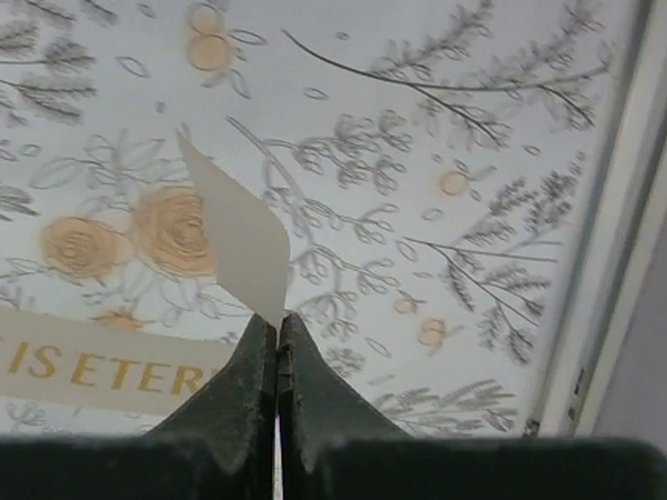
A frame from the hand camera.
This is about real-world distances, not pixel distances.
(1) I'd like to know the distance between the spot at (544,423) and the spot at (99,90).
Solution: Approximately 10in.
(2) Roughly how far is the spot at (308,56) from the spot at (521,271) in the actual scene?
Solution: Approximately 5in.
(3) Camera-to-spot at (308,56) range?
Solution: Approximately 7in.
